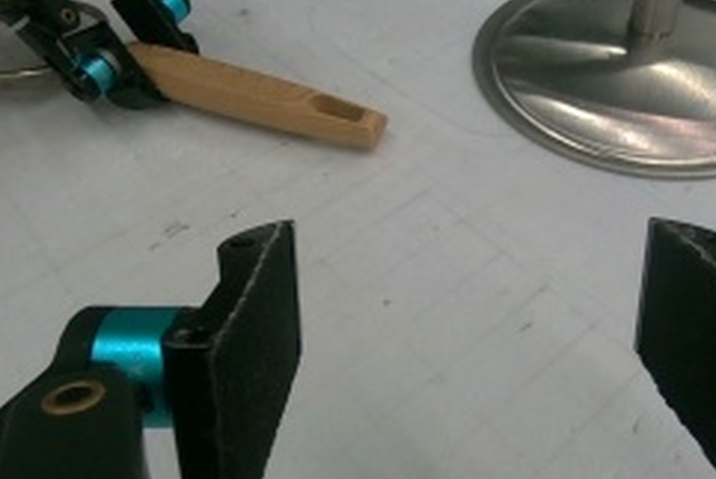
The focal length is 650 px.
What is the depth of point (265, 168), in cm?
25.0
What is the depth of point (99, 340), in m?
0.077
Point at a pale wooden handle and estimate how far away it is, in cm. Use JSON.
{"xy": [248, 96], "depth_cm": 25.1}
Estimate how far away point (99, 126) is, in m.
0.270
